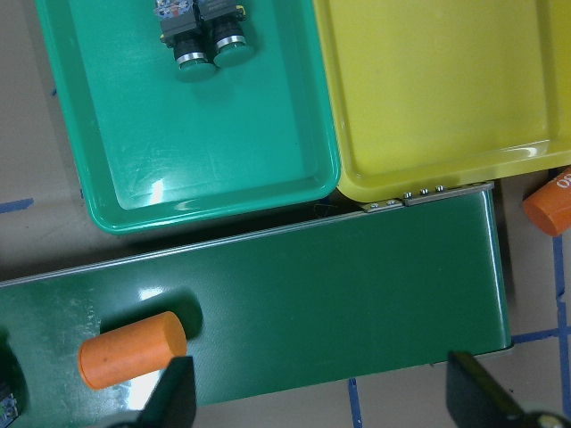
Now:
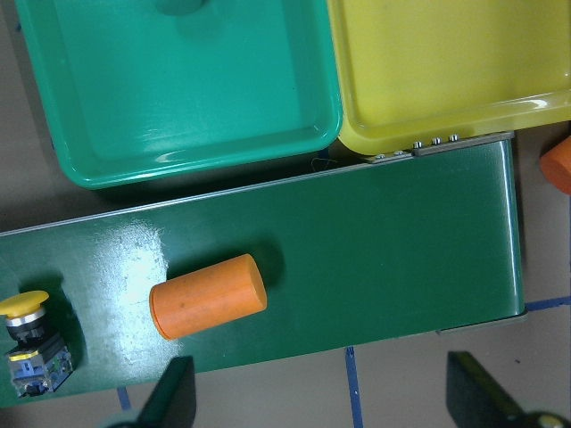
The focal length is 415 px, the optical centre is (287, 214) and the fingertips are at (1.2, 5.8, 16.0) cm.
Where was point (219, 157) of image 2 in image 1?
[230, 205]
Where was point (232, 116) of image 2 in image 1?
[242, 168]
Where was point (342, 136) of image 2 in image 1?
[340, 186]
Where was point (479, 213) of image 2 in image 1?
[464, 255]
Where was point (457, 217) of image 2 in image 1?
[444, 259]
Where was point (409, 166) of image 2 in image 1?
[398, 215]
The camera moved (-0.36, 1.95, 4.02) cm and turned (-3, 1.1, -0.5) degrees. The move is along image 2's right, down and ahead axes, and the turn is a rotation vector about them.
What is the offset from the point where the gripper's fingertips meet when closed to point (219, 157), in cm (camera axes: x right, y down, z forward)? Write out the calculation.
In image 1: (230, 205)
Lens distortion: small
With the camera's turn undone = (230, 205) rotated by (3, -1.1, 0.5) degrees = (222, 183)
Parallax in y = 183 − 157 = 26 px
Pixels from centre = 183 − 214 = -31 px
Depth = (focal length × move down − pixels from centre × move ahead) / parallax = (415 × 1.95 − (-31) × 4.02) / 26 = (809.25 − (-124.62)) / 26 = 933.87 / 26 = 35.9 cm
Right of the camera = (x − centre x) × depth / focal length = (219 − 287) × 35.9 / 415 = -5.9 cm
Down from the camera = (y − centre y) × depth / focal length = (157 − 214) × 35.9 / 415 = -4.9 cm
From the fingertips = (right, down, depth) − fingertips = (-5.9, -4.9, 35.9) − (1.2, 5.8, 16.0) = (-7.1, -10.7, 19.9) cm
Between the fingers? no
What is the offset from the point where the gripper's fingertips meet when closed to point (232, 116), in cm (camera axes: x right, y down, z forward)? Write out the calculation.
In image 1: (242, 168)
Lens distortion: small
With the camera's turn undone = (242, 168) rotated by (3, -1.1, 0.5) degrees = (234, 145)
Parallax in y = 145 − 116 = 29 px
Pixels from centre = 145 − 214 = -69 px
Depth = (focal length × move down − pixels from centre × move ahead) / parallax = (415 × 1.95 − (-69) × 4.02) / 29 = (809.25 − (-277.38)) / 29 = 1086.63 / 29 = 37.5 cm
Right of the camera = (x − centre x) × depth / focal length = (232 − 287) × 37.5 / 415 = -5.0 cm
Down from the camera = (y − centre y) × depth / focal length = (116 − 214) × 37.5 / 415 = -8.9 cm
From the fingertips = (right, down, depth) − fingertips = (-5.0, -8.9, 37.5) − (1.2, 5.8, 16.0) = (-6.2, -14.7, 21.5) cm
Between the fingers? no
